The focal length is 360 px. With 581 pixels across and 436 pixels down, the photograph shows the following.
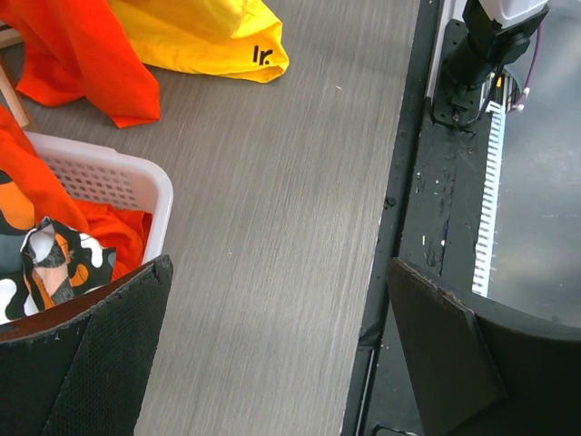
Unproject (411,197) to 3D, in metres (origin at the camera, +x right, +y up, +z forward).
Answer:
(0.164, 0.030, 0.486)

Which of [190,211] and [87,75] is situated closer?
[87,75]

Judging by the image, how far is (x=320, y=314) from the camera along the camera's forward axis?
42.4cm

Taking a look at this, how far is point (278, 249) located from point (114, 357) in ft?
1.123

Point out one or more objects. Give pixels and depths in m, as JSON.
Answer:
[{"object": "hem", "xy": [262, 54], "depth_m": 0.492}, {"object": "basket", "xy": [118, 182], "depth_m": 0.355}]

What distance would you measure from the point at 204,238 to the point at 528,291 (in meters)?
0.429

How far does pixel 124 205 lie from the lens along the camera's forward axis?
1.284 ft

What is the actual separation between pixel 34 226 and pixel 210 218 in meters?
0.211

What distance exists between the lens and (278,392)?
0.394 meters

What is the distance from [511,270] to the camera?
47.5 cm

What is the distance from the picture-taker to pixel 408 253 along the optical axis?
18.19 inches

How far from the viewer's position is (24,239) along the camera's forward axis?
0.763 feet

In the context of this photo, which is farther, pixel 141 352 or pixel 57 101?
pixel 57 101

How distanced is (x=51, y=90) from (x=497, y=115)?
627 mm

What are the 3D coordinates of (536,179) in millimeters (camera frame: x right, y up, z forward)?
(363, 60, 521)

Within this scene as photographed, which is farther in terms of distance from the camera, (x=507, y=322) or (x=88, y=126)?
(x=88, y=126)

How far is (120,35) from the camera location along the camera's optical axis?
305 mm

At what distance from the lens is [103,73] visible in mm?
334
